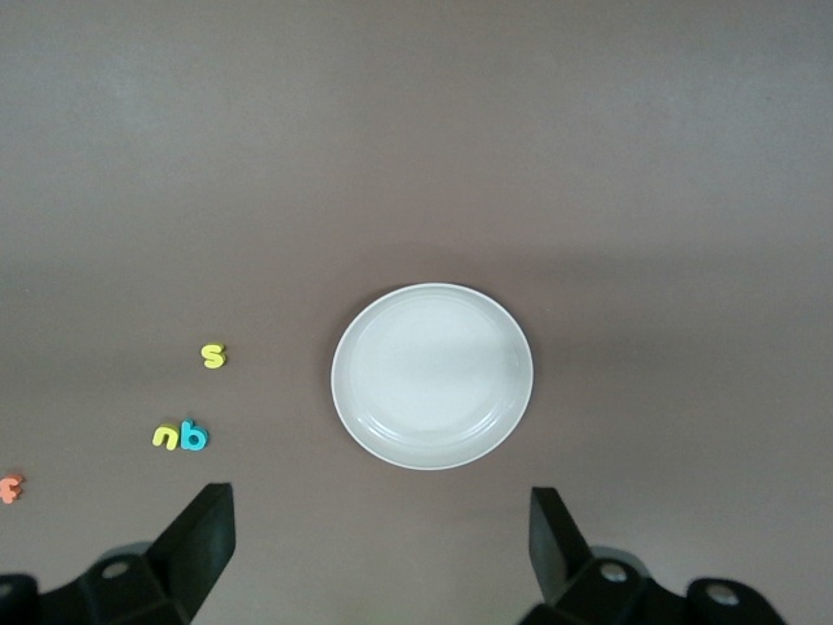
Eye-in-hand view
**Question:** How far off are the gripper fingertips from the empty beige plate at (x=434, y=376)? Roughly is fine. Tell me briefly.
**Answer:** 350 millimetres from the fingertips.

